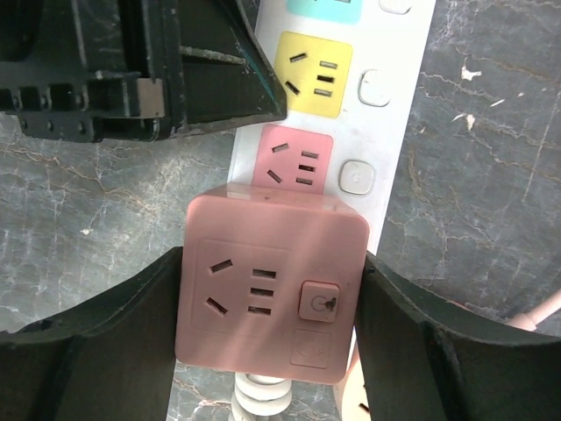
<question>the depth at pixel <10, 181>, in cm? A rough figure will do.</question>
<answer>21</answer>
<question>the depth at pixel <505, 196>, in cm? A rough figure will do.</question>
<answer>21</answer>
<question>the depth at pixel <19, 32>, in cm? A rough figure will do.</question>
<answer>9</answer>
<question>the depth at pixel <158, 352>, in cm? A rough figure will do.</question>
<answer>11</answer>
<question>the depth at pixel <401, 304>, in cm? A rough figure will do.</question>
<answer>9</answer>
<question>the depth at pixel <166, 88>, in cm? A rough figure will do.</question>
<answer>10</answer>
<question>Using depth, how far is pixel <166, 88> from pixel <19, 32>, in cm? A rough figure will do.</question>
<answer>4</answer>
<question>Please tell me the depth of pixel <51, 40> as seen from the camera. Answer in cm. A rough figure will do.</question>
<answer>9</answer>
